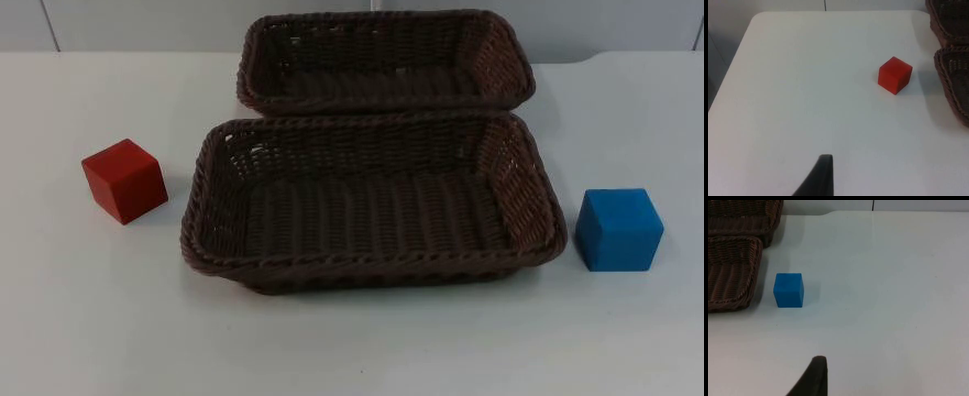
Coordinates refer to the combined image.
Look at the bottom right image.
Operator: Please give distance of the blue cube at (788, 290) from the point at (787, 288).
Robot: 0.5 centimeters
Operator: What's the depth of the blue cube at (788, 290) in this frame?
Options: 12.3 centimeters | 23.8 centimeters | 46.4 centimeters | 90.1 centimeters
Robot: 46.4 centimeters
Operator: Let me know the depth of the point at (867, 262).
Options: 58.7 centimeters | 126.5 centimeters
Robot: 58.7 centimeters
Operator: What's the camera's distance to the point at (787, 288)?
Options: 187.4 centimeters | 46.6 centimeters | 93.5 centimeters | 23.3 centimeters
Robot: 46.6 centimeters
